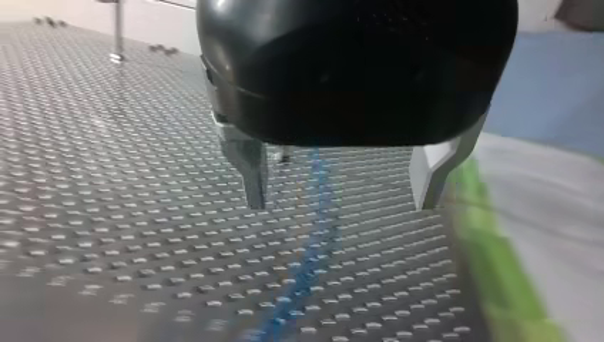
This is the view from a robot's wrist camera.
Point (17,244) is at a depth of 286 mm.
Comparing point (345,194) and point (63,66), the more distant object is point (63,66).
Checking point (100,93) against point (63,131), the farther from the camera turns out to be point (100,93).
Point (39,109) appears at a camera distance of 487 mm.
The picture puts point (111,154) at a depth of 426 mm.
Measured in 3D, the distance from point (111,154) to point (39,109) is 136 mm.
